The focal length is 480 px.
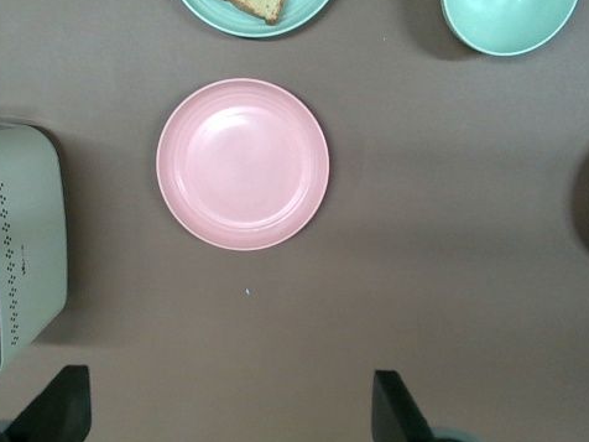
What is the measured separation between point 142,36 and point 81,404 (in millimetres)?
476

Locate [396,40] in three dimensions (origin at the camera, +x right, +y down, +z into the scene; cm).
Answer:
(11.3, -20.1, 53.7)

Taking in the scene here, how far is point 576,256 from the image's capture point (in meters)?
0.609

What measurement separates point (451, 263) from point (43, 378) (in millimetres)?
557

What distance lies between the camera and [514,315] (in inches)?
24.66

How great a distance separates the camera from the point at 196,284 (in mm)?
603

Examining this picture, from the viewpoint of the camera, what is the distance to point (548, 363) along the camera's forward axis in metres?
0.646

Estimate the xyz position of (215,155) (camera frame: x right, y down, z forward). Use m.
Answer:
(-0.093, -0.077, 0.558)

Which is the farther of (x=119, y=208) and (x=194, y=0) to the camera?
(x=119, y=208)

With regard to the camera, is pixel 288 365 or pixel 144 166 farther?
pixel 288 365

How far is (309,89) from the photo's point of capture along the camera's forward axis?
54.7cm

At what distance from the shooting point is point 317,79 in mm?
545

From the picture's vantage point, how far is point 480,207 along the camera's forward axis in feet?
1.931

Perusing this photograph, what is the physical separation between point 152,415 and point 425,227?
1.449 ft

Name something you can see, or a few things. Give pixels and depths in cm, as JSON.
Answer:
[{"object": "pink plate", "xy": [243, 162], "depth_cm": 56.2}]

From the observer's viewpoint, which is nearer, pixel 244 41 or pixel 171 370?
pixel 244 41

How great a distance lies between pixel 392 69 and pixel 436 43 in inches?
2.12

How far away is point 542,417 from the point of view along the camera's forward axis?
2.186ft
